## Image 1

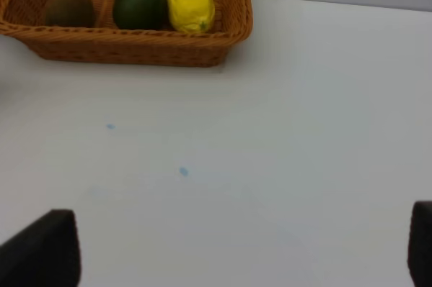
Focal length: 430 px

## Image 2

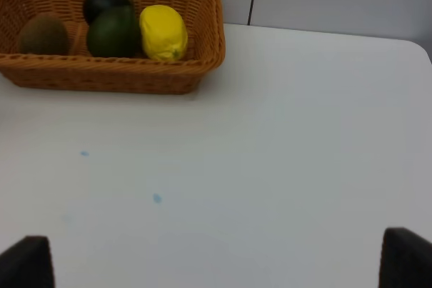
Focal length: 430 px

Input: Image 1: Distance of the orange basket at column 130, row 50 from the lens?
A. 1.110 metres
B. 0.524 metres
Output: B. 0.524 metres
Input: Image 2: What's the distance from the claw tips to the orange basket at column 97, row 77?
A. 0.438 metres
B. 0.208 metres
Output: A. 0.438 metres
